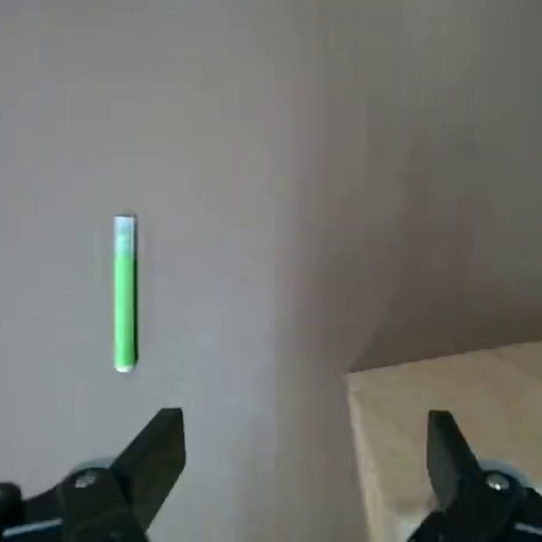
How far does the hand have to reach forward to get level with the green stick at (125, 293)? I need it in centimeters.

21

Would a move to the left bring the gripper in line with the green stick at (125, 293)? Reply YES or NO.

YES

